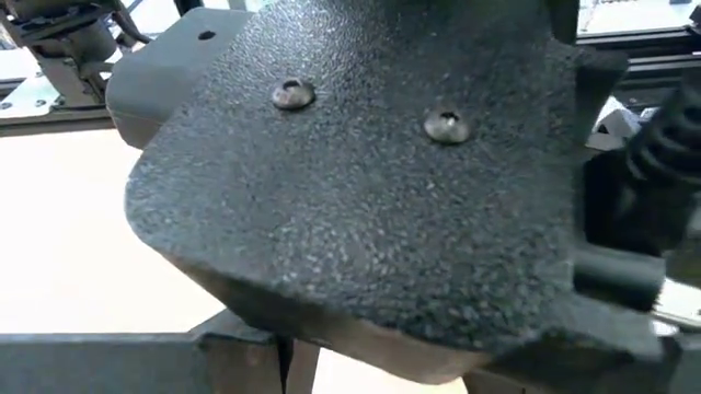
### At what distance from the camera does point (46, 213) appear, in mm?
Maybe 267 mm.

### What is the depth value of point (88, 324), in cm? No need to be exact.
I'd estimate 21 cm.

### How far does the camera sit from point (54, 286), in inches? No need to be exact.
Roughly 9 in from the viewpoint.

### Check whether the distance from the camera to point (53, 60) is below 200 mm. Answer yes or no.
no

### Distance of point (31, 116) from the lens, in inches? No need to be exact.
That's 13 in.

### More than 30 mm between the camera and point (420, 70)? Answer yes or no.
yes

